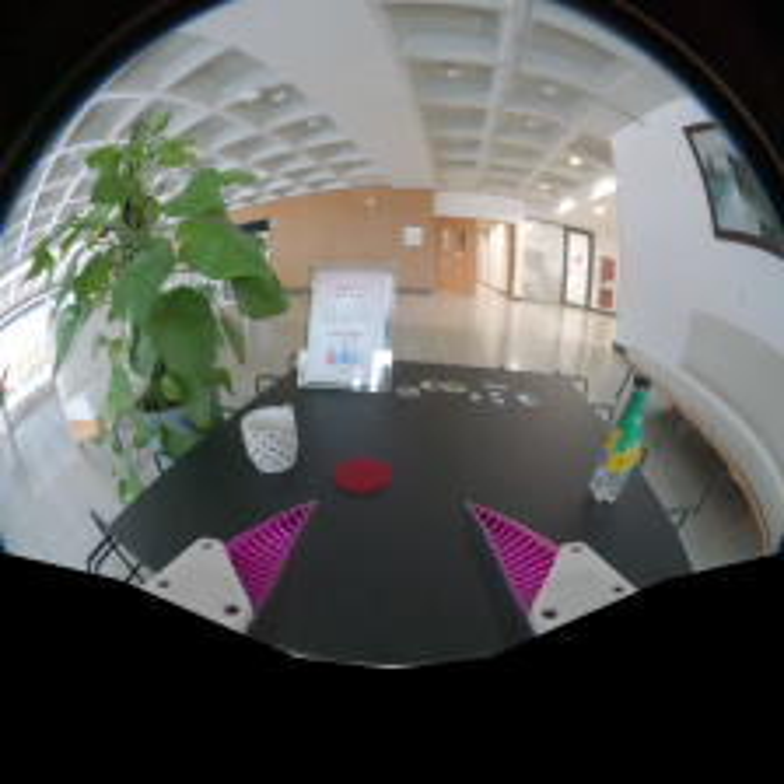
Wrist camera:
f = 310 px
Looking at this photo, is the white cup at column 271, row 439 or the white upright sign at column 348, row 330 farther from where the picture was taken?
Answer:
The white upright sign
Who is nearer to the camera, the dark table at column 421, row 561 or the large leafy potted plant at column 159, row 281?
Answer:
The dark table
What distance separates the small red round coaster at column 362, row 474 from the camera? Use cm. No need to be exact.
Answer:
47 centimeters
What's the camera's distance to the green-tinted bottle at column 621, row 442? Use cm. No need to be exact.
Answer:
34 centimeters
